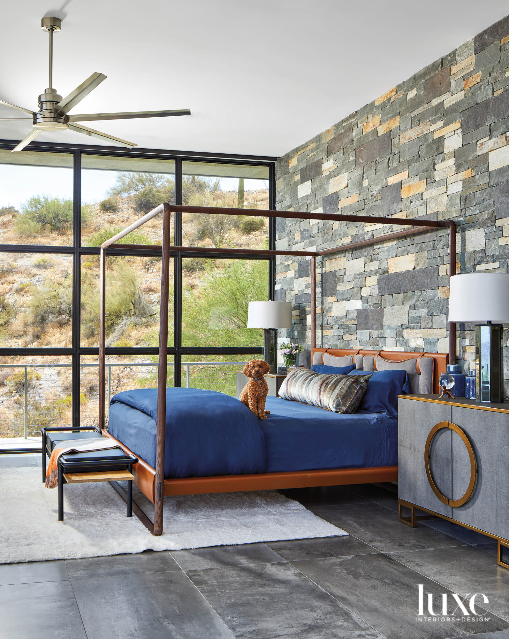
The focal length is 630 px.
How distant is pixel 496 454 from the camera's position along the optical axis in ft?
10.6

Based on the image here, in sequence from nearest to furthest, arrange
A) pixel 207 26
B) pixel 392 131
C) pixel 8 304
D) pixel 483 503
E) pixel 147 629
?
pixel 147 629 → pixel 483 503 → pixel 207 26 → pixel 392 131 → pixel 8 304

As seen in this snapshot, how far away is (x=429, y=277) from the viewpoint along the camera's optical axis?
466 centimetres

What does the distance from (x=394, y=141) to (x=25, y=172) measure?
149 inches

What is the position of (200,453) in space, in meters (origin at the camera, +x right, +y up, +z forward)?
(-0.33, -0.82, 3.86)

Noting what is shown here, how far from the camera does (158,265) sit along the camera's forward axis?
6.90 metres

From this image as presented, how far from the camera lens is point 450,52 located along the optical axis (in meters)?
4.51

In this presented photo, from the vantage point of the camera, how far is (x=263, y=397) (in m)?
4.21

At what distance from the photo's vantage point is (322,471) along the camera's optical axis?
4.20 metres

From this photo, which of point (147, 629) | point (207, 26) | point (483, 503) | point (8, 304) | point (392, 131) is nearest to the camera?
point (147, 629)

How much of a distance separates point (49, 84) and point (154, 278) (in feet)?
9.57

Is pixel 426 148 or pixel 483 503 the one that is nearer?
pixel 483 503

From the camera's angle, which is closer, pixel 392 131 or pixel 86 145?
pixel 392 131

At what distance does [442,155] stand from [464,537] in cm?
262

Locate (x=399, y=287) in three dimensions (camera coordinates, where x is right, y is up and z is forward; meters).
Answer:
(1.16, 0.26, 5.04)

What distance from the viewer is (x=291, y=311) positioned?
22.3ft

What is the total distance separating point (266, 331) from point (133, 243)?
1.73 meters

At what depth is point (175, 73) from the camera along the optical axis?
16.2ft

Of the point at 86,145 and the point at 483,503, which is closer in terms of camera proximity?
the point at 483,503

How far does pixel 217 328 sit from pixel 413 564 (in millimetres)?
4237

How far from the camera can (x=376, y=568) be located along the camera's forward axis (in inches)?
125

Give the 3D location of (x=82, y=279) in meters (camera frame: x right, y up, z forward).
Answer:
(-1.83, 0.43, 6.71)

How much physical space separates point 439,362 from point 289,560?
185 centimetres
